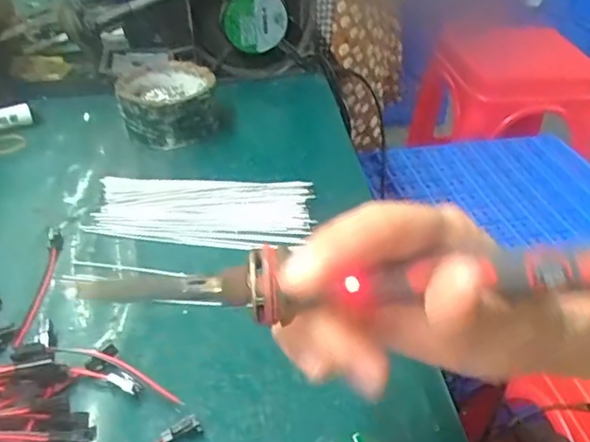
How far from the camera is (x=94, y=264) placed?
0.400 metres

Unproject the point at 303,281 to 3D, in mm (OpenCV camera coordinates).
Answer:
(2, 17, 175)

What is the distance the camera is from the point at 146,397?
12.46 inches

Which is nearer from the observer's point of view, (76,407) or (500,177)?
(76,407)

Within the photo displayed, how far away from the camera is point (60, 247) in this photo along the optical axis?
0.412m

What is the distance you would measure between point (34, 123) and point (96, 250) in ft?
0.619

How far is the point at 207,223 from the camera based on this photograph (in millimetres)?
430

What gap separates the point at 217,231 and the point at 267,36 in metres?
0.250

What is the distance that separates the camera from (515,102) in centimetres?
131.1

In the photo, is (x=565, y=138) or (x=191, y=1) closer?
(x=191, y=1)

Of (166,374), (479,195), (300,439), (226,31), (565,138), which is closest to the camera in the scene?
(300,439)

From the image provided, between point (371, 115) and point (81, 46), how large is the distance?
0.714 m

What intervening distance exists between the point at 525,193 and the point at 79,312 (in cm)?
89.8

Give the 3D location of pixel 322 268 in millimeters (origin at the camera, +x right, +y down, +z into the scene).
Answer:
(8, 13, 174)

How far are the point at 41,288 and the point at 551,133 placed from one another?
115.6cm

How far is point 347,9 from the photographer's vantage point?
1.063 meters

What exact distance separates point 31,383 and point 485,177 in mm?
969

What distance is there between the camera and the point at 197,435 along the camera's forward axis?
11.82 inches

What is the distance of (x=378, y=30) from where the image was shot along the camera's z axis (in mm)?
1149

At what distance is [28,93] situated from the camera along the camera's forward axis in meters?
0.568

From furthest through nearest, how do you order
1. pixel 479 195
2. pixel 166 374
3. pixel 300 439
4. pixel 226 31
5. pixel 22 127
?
pixel 479 195 > pixel 226 31 > pixel 22 127 > pixel 166 374 > pixel 300 439

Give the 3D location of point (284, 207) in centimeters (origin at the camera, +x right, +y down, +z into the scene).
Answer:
(-0.7, -0.9, 43.8)

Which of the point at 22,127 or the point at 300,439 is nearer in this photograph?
the point at 300,439
